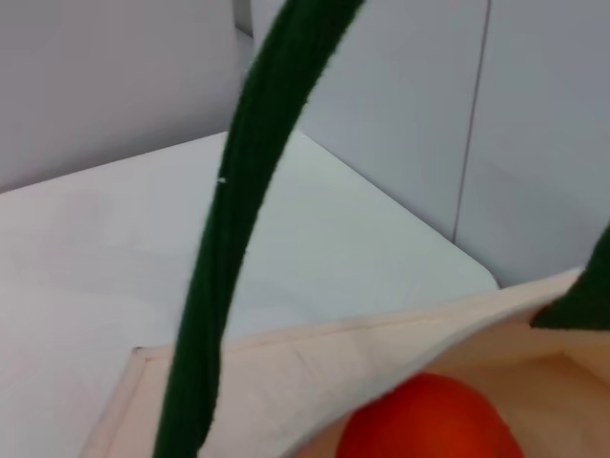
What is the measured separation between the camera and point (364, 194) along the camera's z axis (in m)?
0.60

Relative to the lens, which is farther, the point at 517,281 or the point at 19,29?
the point at 19,29

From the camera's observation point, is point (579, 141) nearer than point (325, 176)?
Yes

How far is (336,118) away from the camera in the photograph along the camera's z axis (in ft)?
2.10

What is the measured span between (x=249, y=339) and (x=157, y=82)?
1.328 feet

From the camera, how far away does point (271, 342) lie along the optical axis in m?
0.42

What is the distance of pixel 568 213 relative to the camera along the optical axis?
1.329ft

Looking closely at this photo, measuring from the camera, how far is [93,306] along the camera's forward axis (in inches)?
18.59

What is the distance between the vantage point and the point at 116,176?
64.6 cm

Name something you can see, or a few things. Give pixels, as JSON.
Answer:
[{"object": "green handle", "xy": [239, 239]}, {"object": "orange", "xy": [429, 420]}]

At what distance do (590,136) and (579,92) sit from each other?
29 millimetres

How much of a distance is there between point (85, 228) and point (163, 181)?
0.10 metres

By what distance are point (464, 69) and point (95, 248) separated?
35.8cm

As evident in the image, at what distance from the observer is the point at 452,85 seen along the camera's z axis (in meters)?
0.46

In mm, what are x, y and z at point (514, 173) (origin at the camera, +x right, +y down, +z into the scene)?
(152, -43, 436)

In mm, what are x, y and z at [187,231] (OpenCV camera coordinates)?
(-119, 1, 551)

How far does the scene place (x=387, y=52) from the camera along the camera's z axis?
0.52 meters

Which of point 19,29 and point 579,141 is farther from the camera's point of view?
point 19,29
